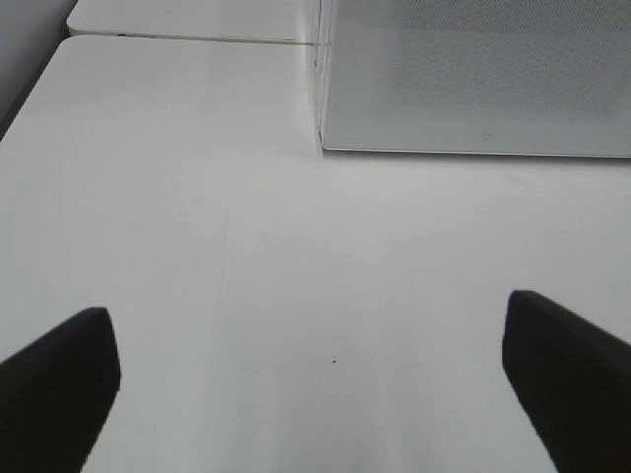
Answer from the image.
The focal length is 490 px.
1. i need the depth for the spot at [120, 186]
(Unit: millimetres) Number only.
465
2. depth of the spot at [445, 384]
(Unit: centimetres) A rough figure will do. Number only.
34
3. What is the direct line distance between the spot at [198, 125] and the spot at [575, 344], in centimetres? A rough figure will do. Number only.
49
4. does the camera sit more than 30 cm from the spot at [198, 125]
yes
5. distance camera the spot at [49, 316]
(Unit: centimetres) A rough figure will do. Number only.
37
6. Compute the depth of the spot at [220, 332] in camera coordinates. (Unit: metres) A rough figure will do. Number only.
0.37
